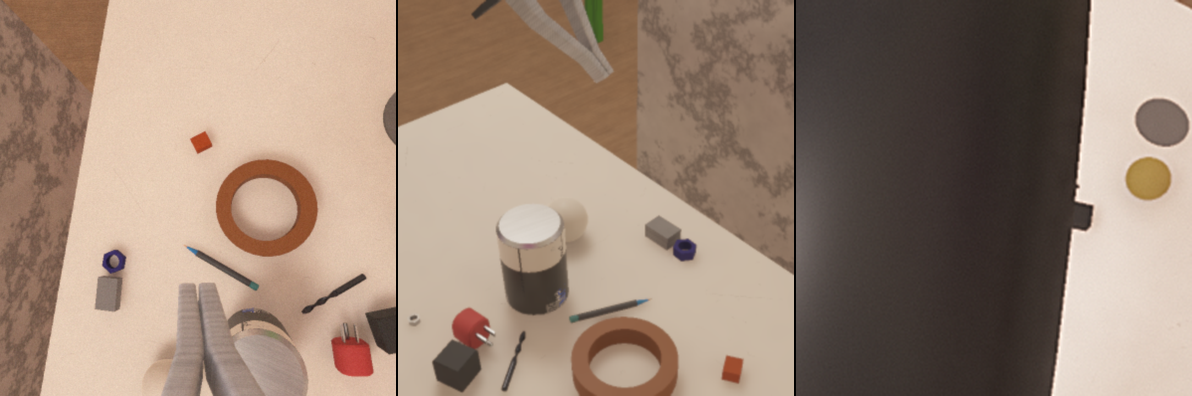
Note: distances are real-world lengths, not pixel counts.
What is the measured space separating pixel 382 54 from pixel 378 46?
0.037 feet

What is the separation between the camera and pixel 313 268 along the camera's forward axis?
1.348 feet

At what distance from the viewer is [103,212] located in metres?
0.446

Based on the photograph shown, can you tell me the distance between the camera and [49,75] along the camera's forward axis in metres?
0.862

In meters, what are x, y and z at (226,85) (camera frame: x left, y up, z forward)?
(-0.035, 0.147, 0.451)

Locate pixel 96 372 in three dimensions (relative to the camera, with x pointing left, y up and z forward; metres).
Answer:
(0.127, -0.215, 0.419)

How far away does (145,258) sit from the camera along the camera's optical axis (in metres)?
0.432

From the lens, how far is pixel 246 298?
0.414 meters

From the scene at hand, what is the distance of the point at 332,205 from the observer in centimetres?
41.8

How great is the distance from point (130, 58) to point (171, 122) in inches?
4.57

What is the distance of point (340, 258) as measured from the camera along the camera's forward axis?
40.9 cm

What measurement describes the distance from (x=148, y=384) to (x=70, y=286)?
0.516 feet

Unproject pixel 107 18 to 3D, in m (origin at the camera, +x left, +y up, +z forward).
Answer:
(0.133, 0.264, 0.484)

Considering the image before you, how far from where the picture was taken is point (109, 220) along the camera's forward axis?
443 millimetres

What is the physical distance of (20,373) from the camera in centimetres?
89.3
